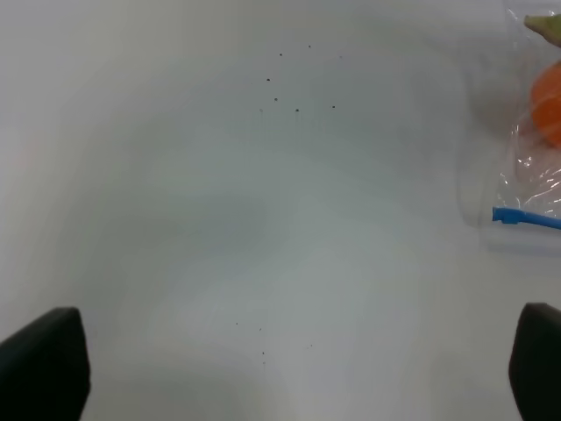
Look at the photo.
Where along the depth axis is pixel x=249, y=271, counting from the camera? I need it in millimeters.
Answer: About 393 millimeters from the camera.
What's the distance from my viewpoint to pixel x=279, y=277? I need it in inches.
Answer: Around 15.3 inches.
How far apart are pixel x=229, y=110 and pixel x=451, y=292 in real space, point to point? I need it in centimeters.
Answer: Roughly 24.3 centimeters in a straight line.
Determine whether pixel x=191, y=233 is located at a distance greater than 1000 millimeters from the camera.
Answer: no
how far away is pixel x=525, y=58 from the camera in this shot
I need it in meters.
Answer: Its depth is about 0.508 meters.
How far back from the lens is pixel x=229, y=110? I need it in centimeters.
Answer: I'd say 47.9 centimeters.
